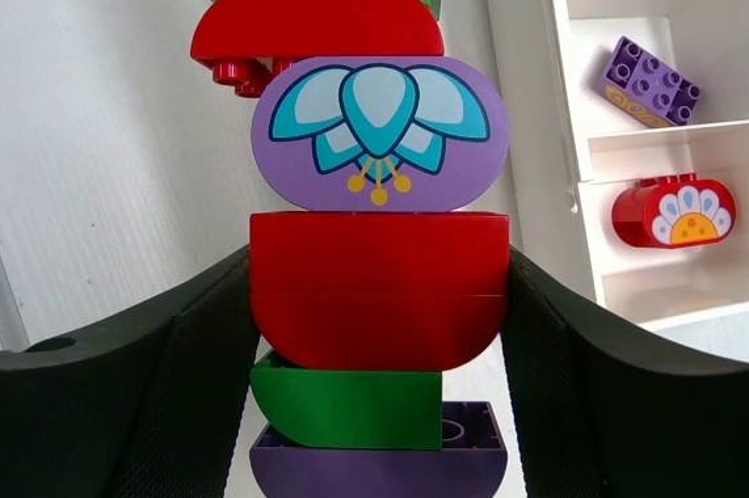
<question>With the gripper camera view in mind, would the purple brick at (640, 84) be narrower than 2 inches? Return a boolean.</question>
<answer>true</answer>
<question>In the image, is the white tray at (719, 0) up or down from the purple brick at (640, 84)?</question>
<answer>up</answer>
